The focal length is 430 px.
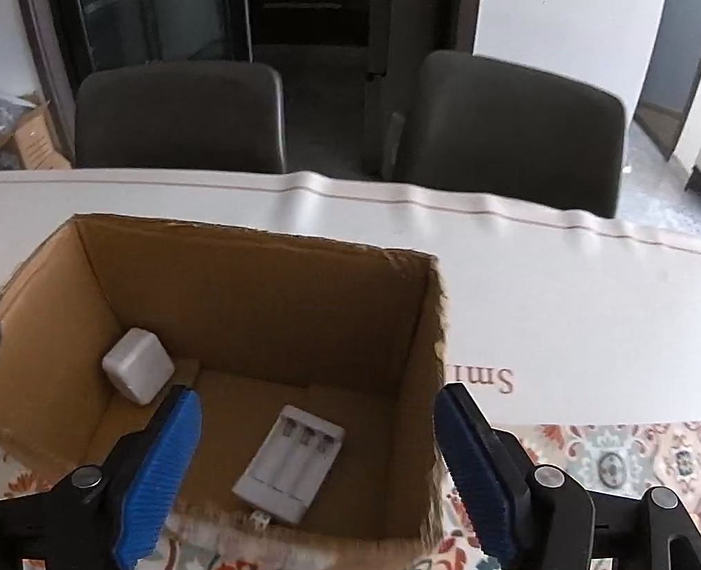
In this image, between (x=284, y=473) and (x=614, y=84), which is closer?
(x=284, y=473)

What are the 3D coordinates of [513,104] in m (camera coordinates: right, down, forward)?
(0.264, -0.284, 0.607)

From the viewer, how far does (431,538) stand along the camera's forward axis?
0.12 meters

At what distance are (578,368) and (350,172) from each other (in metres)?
1.54

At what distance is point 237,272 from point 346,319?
7.0 cm

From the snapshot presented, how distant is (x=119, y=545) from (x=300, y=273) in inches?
7.30

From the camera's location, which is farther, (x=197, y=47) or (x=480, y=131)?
(x=197, y=47)

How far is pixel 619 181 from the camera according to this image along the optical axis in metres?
0.62

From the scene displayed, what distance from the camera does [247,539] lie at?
129mm

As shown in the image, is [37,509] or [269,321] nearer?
[37,509]

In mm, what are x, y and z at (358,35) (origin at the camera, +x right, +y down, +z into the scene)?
(90, -1834, 2782)

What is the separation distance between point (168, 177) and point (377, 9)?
114.1 cm

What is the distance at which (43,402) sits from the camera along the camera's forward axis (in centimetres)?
21.8

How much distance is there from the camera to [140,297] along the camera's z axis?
27.6 cm

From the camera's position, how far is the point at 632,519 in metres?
0.07

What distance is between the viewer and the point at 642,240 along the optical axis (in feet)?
1.58

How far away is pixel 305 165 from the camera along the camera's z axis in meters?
1.81

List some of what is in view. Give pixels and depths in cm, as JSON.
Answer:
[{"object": "white adapter", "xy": [138, 363], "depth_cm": 28.4}, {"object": "table", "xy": [589, 303], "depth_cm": 40.6}, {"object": "open cardboard box", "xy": [241, 303], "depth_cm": 26.2}, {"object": "grey battery charger", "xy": [288, 463], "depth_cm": 26.3}]
